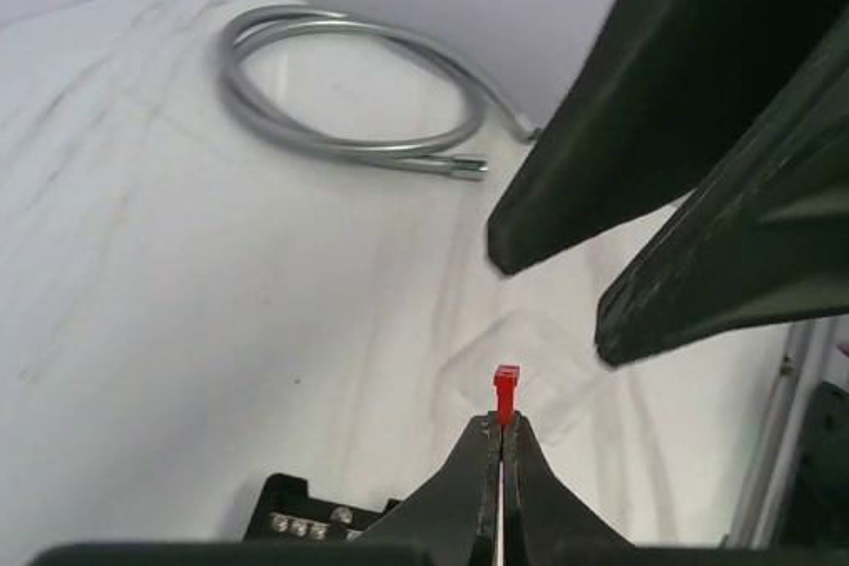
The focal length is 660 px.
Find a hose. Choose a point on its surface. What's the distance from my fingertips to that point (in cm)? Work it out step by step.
Where the fingertips would meet: at (473, 425), depth: about 15.0 cm
Hose: at (258, 27), depth: about 62.3 cm
Forward = object depth - fingertip depth = 62.3 - 15.0 = 47.3 cm
Right of the fingertips: about -22.7 cm
Down from the fingertips: about -32.4 cm
Straight-line distance = sqrt(forward^2 + right^2 + down^2) = sqrt(47.3^2 + (-22.7)^2 + (-32.4)^2) = 61.7 cm
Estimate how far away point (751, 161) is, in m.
0.105
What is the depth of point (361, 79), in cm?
63.3
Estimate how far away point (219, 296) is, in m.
0.437
